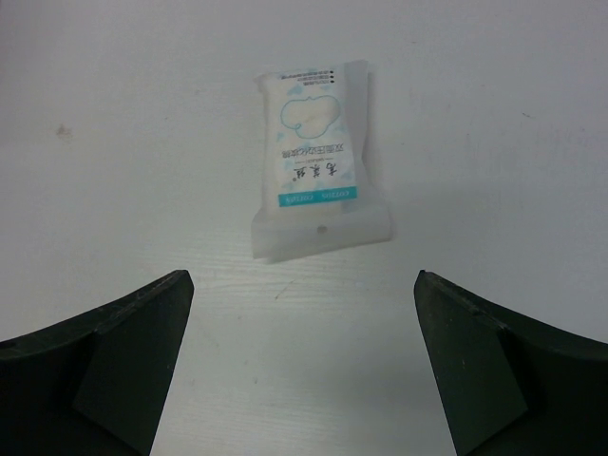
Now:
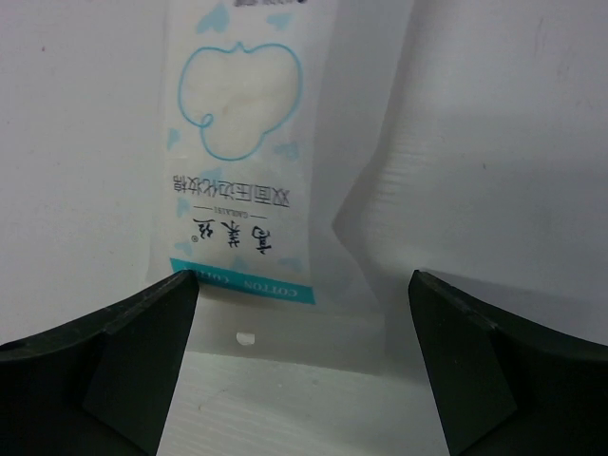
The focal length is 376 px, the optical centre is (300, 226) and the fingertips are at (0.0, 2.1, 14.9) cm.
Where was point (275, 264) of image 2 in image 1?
[338, 178]
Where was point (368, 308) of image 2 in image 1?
[379, 201]
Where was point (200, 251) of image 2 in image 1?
[297, 185]
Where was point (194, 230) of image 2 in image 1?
[294, 175]
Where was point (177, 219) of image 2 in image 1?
[284, 172]
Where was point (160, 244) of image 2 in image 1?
[271, 189]
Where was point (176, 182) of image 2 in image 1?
[283, 154]
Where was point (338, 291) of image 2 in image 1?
[366, 191]
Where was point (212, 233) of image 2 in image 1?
[304, 173]
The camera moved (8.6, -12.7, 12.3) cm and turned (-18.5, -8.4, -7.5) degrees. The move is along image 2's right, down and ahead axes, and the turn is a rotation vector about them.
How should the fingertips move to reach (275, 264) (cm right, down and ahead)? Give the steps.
Match in image 1: (338, 178)
Lens distortion: small
Corrected for the turn = (338, 178) rotated by (18.5, 8.4, 7.5) degrees = (418, 51)
Parallax in y = 51 - 264 = -213 px
Pixels from centre = 51 - 226 = -175 px
Depth = (focal length * move down - pixels from centre * move ahead) / parallax = (376 * (-12.7) - (-175) * 12.3) / (-213) = (-4775.2 - (-2152.5)) / (-213) = -2622.7 / (-213) = 12.3 cm
Right of the camera = (x - centre x) * depth / focal length = (275 - 300) * 12.3 / 376 = -0.8 cm
Down from the camera = (y - centre y) * depth / focal length = (264 - 226) * 12.3 / 376 = 1.2 cm
Offset = (right, down, depth) - fingertips = (-0.8, 1.2, 12.3) - (0.0, 2.1, 14.9) = (-0.8, -0.9, -2.6) cm
Would the fingertips close on that exact spot? no
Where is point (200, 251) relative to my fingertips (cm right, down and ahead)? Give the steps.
Match in image 1: (297, 185)
Lens distortion: small
Corrected for the turn = (297, 185) rotated by (18.5, 8.4, 7.5) degrees = (370, 56)
Parallax in y = 56 - 251 = -195 px
Pixels from centre = 56 - 226 = -170 px
Depth = (focal length * move down - pixels from centre * move ahead) / parallax = (376 * (-12.7) - (-170) * 12.3) / (-195) = (-4775.2 - (-2091)) / (-195) = -2684.2 / (-195) = 13.8 cm
Right of the camera = (x - centre x) * depth / focal length = (200 - 300) * 13.8 / 376 = -3.7 cm
Down from the camera = (y - centre y) * depth / focal length = (251 - 226) * 13.8 / 376 = 0.9 cm
Offset = (right, down, depth) - fingertips = (-3.7, 0.9, 13.8) - (0.0, 2.1, 14.9) = (-3.7, -1.2, -1.1) cm
Would the fingertips close on that exact spot? maybe
